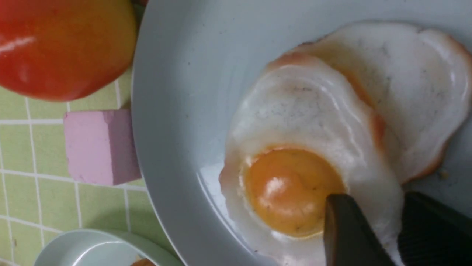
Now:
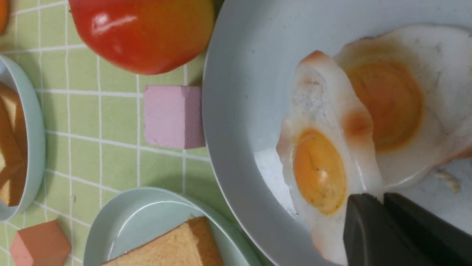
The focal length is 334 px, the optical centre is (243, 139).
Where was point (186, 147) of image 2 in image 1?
[115, 182]
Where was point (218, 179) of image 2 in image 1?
[158, 216]
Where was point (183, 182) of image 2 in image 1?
[127, 217]
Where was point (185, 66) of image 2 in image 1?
[115, 85]
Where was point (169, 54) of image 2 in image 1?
[80, 75]
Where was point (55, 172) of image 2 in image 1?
out of view
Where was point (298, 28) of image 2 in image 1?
[233, 35]
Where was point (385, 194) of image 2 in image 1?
on the gripper
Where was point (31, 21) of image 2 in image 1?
out of view
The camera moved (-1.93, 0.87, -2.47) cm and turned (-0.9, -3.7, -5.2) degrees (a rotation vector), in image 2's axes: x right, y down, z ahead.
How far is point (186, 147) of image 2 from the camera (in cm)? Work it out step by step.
In image 1: (115, 182)
Lens distortion: small
Without the rotation = (115, 182) rotated by (0.9, 3.7, 5.2) degrees = (136, 165)
Disparity in x = 136 - 186 = -50 px
Pixels from centre = 136 - 243 = -107 px
Depth = (focal length * move right - pixels from centre * move ahead) / disparity = (334 * (-1.93) - (-107) * (-2.47)) / (-50) = (-644.62 - 264.29) / (-50) = -908.91 / (-50) = 18.2 cm
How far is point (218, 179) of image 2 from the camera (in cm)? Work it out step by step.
In image 1: (158, 216)
Lens distortion: small
Without the rotation = (158, 216) rotated by (0.9, 3.7, 5.2) degrees = (175, 203)
Disparity in x = 175 - 218 = -43 px
Pixels from centre = 175 - 243 = -68 px
Depth = (focal length * move right - pixels from centre * move ahead) / disparity = (334 * (-1.93) - (-68) * (-2.47)) / (-43) = (-644.62 - 167.96) / (-43) = -812.58 / (-43) = 18.9 cm
